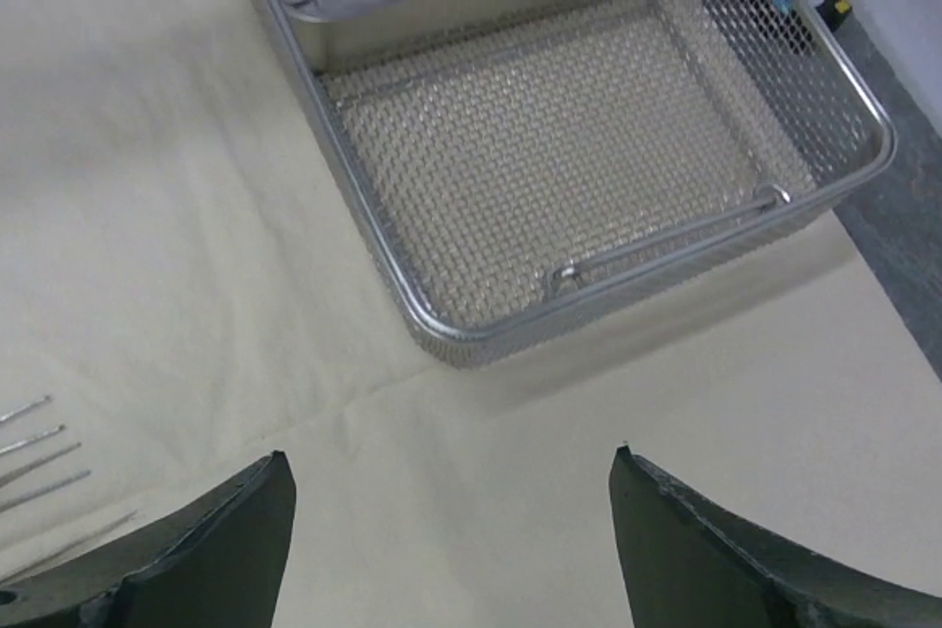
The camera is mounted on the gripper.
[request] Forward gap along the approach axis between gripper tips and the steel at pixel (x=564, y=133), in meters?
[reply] 0.273m.
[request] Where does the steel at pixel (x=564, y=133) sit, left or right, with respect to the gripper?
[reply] Right.
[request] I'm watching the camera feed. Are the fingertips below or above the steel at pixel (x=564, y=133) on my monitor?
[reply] Below.
